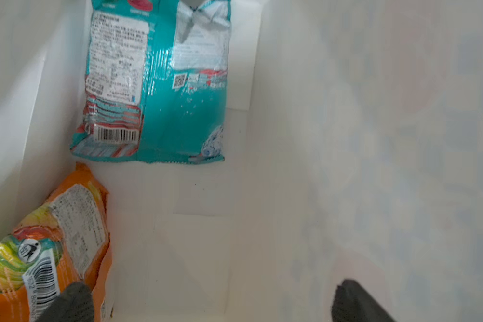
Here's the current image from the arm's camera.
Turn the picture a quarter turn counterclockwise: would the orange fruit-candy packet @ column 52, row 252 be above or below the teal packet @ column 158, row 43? below
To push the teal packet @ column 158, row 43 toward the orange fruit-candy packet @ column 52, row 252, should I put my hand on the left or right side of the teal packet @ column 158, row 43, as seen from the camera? right
